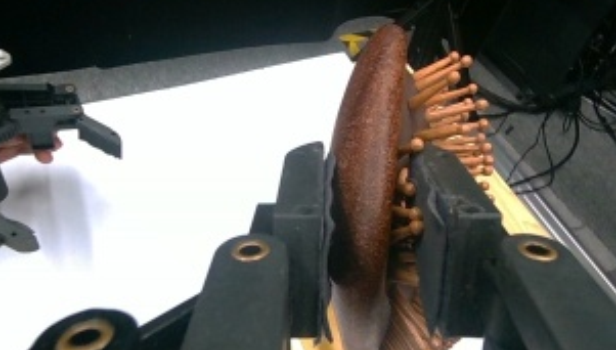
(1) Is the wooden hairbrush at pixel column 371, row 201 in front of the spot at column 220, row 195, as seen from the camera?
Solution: Yes
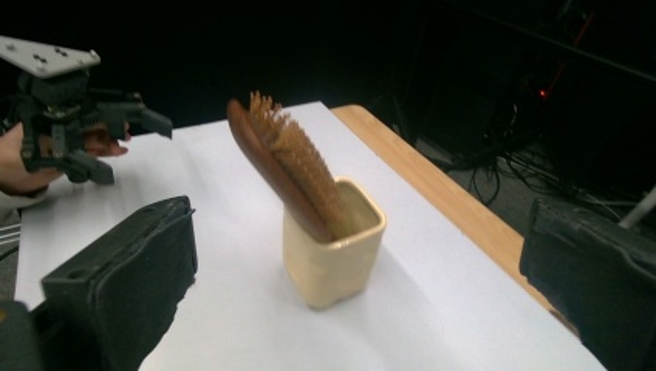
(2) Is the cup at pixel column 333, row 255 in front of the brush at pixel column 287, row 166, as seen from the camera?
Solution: No
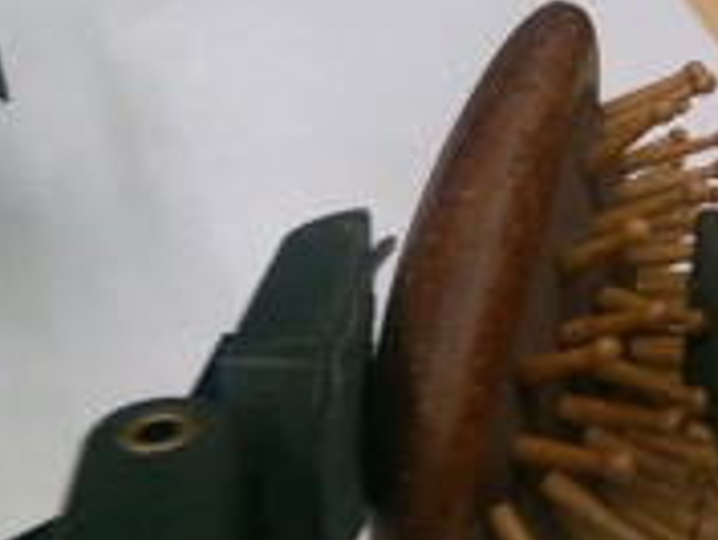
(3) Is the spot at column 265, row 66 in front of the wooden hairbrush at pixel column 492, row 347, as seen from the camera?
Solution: No
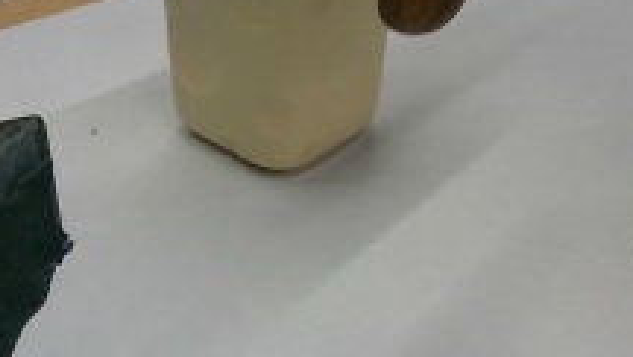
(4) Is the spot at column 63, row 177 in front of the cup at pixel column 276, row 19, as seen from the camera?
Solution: No
